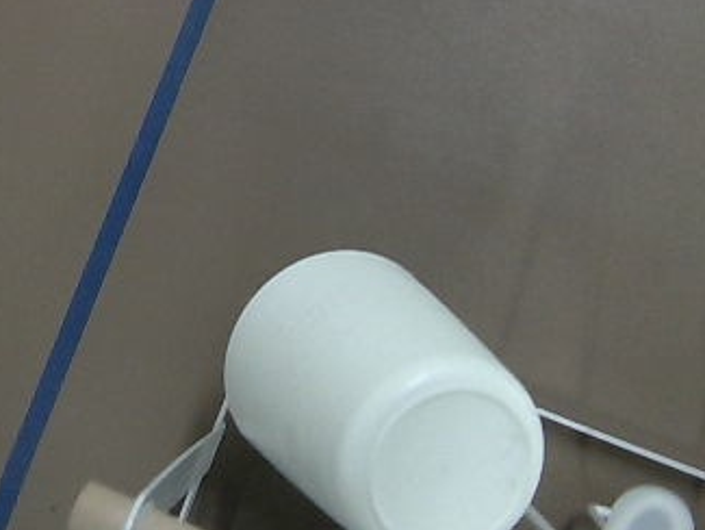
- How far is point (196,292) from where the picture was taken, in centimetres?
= 42.0
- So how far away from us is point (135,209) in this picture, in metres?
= 0.423
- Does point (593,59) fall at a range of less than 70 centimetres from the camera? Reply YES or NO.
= YES
